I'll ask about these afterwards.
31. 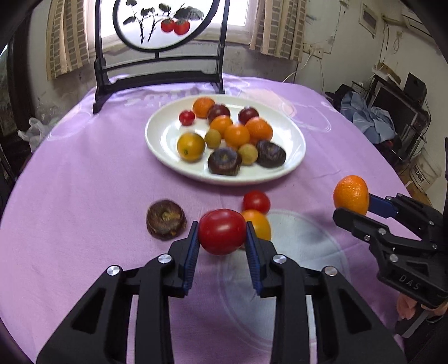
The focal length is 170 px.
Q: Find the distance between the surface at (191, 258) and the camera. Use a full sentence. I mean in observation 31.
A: The camera's distance to the surface at (191, 258) comes out to 8.7 centimeters.
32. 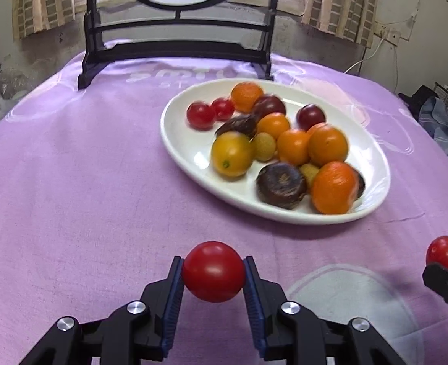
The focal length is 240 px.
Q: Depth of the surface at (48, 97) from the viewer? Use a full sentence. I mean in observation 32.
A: Relative to the camera, the surface at (48, 97) sits at a depth of 30.5 centimeters.
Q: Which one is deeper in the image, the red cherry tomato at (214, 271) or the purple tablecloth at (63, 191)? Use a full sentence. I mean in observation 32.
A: Between the purple tablecloth at (63, 191) and the red cherry tomato at (214, 271), the more distant from the lens is the purple tablecloth.
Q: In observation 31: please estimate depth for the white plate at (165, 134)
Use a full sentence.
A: As far as I can tell, the white plate at (165, 134) is 26.4 centimeters from the camera.
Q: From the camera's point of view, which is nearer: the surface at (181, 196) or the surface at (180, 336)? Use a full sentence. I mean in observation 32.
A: When the surface at (181, 196) and the surface at (180, 336) are compared by distance to the camera, the closer is the surface at (180, 336).
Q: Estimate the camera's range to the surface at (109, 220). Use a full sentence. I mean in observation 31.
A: Measured from the camera, the surface at (109, 220) is 16.4 centimeters away.
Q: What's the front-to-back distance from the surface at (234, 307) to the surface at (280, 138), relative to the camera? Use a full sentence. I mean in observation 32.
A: The depth of the surface at (280, 138) minus the depth of the surface at (234, 307) comes out to 8.5 centimeters.
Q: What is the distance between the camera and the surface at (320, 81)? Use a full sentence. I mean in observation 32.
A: From the lens, the surface at (320, 81) is about 44.4 centimeters away.
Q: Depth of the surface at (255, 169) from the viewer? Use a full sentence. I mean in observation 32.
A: The range from the camera to the surface at (255, 169) is 22.4 centimeters.
